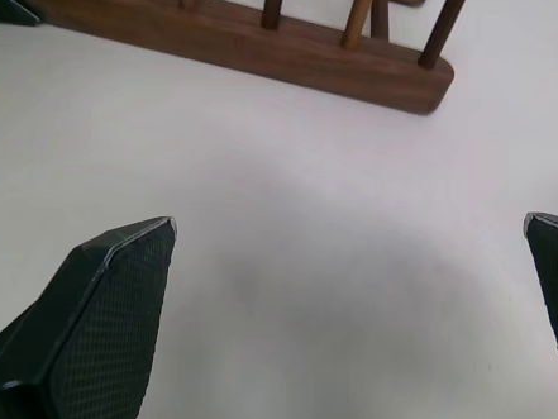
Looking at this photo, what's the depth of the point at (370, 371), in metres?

The depth of the point at (370, 371) is 0.144 m.

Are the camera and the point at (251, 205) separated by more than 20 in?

No.

